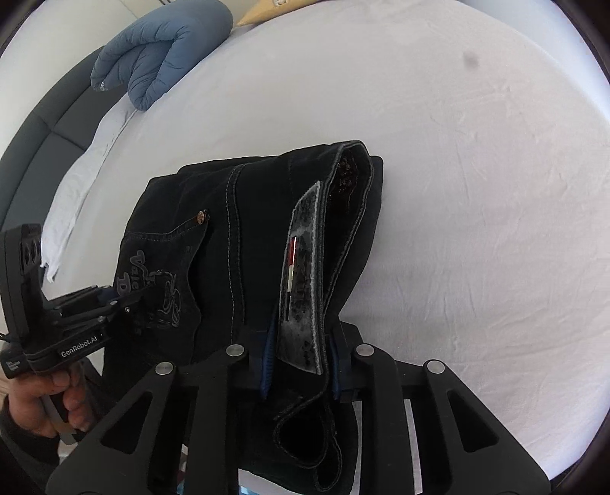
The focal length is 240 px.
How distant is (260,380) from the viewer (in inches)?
2.73

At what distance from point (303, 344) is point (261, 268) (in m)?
0.07

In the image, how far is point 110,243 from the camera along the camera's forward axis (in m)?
0.34

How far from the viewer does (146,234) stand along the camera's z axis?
0.653ft

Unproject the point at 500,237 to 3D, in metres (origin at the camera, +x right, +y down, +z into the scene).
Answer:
(0.120, -0.011, 0.107)

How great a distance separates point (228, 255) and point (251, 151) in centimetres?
13.5

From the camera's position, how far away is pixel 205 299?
16.0 cm

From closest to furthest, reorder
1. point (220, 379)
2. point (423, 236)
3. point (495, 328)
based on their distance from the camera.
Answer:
point (220, 379) → point (495, 328) → point (423, 236)

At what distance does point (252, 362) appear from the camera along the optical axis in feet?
0.25

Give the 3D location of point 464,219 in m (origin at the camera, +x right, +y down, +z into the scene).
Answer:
(0.100, -0.022, 0.121)

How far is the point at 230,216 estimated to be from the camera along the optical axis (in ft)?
0.51

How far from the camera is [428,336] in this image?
0.365 ft

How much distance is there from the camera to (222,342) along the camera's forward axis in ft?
0.48

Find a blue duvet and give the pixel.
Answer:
[160,50]

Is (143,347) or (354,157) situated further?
(143,347)

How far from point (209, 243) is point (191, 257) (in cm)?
2.1

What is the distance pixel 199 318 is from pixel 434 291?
0.523 ft

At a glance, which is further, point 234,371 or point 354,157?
point 354,157
